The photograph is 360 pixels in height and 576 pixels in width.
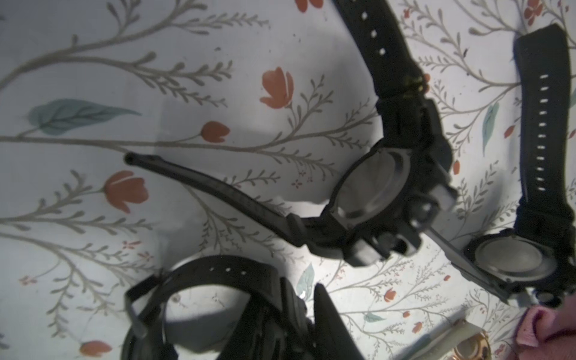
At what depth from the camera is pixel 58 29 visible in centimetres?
6.5

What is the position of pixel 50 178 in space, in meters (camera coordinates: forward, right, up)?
(0.074, -0.087, 0.001)

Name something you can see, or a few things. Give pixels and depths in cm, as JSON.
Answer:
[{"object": "watch case", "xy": [288, 307], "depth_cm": 8.9}]

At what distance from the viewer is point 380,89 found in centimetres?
8.6

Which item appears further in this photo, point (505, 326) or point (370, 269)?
point (505, 326)

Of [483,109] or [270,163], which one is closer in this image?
[270,163]

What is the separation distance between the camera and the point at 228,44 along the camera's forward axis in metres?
0.080

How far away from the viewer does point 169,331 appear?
0.341ft

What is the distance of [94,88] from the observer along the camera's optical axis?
71 millimetres

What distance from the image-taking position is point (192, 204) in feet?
0.299

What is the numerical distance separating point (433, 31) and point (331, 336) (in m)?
0.141

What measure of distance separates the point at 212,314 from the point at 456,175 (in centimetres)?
17.4

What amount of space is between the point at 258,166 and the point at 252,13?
5.8 cm

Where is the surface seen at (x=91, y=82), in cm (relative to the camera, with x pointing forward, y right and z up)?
(7.0, -6.8, 3.2)

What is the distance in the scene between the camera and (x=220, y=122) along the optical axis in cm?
8.6

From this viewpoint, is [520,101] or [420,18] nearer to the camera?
[420,18]

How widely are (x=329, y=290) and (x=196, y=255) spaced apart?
8.5cm

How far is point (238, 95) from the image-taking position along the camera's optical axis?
0.085m
